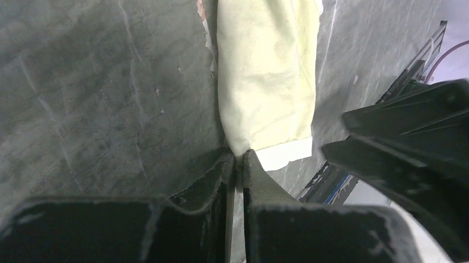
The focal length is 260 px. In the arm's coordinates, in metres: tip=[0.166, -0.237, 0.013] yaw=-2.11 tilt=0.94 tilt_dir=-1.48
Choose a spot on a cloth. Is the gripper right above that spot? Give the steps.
Cloth: at (269, 7)
Where the gripper would land: (232, 148)
Gap right in the image ≈ 0.010 m
Gap up in the image ≈ 0.077 m
Image right, in the arm's axes = (cos(yaw), sin(yaw)) = (cos(-2.11), sin(-2.11)) = (-0.513, -0.858)
Image up, in the arm's axes = (-sin(yaw), cos(yaw)) = (0.858, -0.513)
Move = gap right × image right + gap up × image up = 0.010 × (-0.513, -0.858) + 0.077 × (0.858, -0.513) = (0.061, -0.048) m
Target = tip + move = (0.166, -0.237) + (0.061, -0.048) = (0.227, -0.285) m
Distance to move = √(0.061² + (-0.048)²) = 0.078 m
Lined up (within 0.02 m)? 0.078 ≥ 0.02, so no
